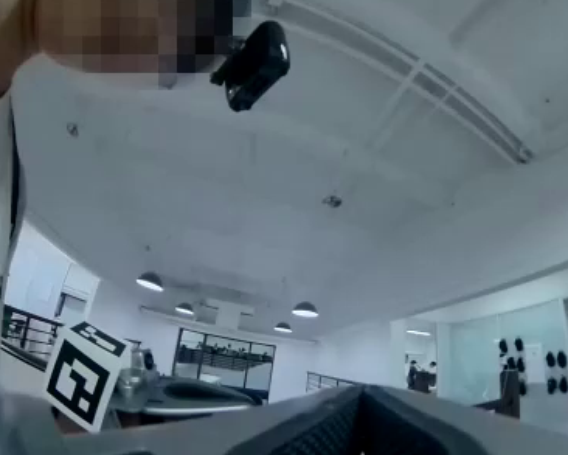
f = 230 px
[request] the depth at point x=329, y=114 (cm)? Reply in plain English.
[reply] Its depth is about 247 cm.
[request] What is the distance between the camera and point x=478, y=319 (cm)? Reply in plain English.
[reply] 331 cm from the camera.
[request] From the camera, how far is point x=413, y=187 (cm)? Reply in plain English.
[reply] I'd estimate 279 cm.
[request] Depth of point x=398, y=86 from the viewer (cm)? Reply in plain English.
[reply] Close to 196 cm.
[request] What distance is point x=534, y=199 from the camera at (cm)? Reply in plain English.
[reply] Looks like 147 cm.
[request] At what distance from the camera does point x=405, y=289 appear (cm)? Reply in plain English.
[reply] Close to 325 cm.
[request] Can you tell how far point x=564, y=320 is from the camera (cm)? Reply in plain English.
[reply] Roughly 164 cm.
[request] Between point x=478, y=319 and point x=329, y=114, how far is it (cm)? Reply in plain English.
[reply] About 457 cm apart.
